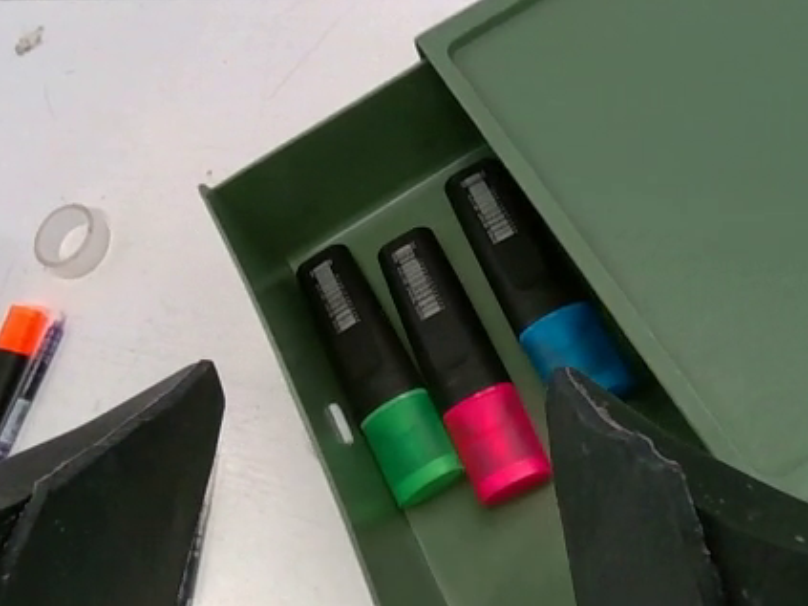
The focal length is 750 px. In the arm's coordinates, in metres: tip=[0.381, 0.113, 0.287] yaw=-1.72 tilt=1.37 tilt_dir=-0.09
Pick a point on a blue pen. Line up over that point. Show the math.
Blue pen: at (41, 362)
Where the gripper would land: (483, 504)
Offset right in the image: about -0.326 m
Offset up in the image: about 0.139 m
Image right, in the arm's axes = (cos(yaw), sin(yaw)) = (cos(-1.72), sin(-1.72)) = (-0.149, -0.989)
Image up, in the arm's axes = (-sin(yaw), cos(yaw)) = (0.989, -0.149)
Move = offset right * image right + offset up * image up = -0.326 * (-0.149, -0.989) + 0.139 * (0.989, -0.149) = (0.186, 0.302) m
Target = tip + move = (0.381, 0.113) + (0.186, 0.302) = (0.567, 0.415) m
Distance to move = sqrt(0.186^2 + 0.302^2) = 0.355 m
Already lined up (within 0.02 m)? 0.355 >= 0.02, so no
